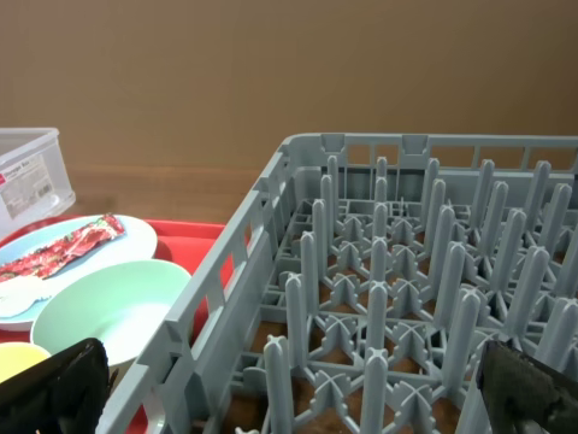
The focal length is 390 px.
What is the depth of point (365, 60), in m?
0.543
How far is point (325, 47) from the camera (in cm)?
54.4
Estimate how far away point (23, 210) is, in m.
0.487
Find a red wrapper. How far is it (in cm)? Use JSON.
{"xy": [39, 264], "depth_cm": 41.0}
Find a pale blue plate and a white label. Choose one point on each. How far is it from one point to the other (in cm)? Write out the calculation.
Pale blue plate: at (133, 247), depth ≈ 43.9 cm
White label: at (23, 181), depth ≈ 48.3 cm
Gap in the image plane ≈ 17.5 cm
Depth gap = 48.3 − 43.9 = 4.4 cm
Total distance = √(gap in the image plane² + depth gap²) = √(17.5² + 4.4²) = 18.0 cm
